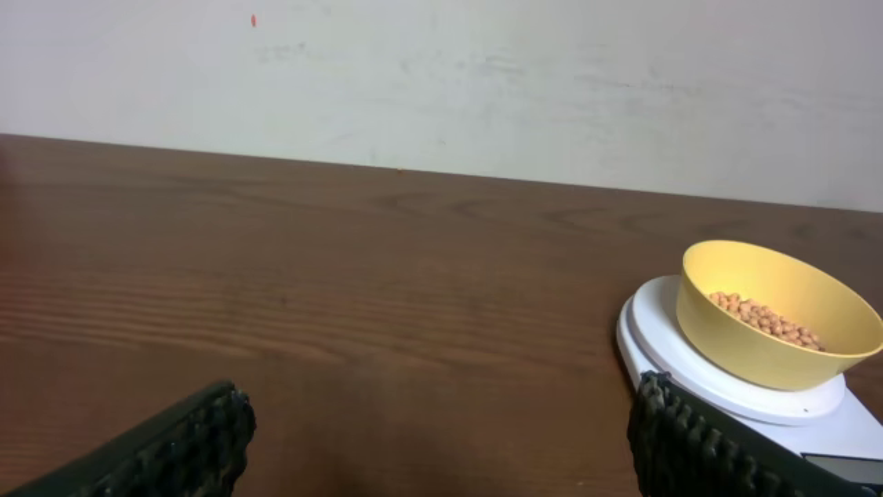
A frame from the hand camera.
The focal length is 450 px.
Seen from the hand camera, aiming at the white kitchen scale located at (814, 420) calls for a shift down.
Aligning the TCP with the white kitchen scale requires a shift to the right.
To line the gripper up with the pale yellow bowl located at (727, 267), it needs to move nine inches right.
The axial distance from the jaws to the pale yellow bowl is nine inches.
The white kitchen scale lies ahead of the gripper tips, along the gripper axis, by five inches.
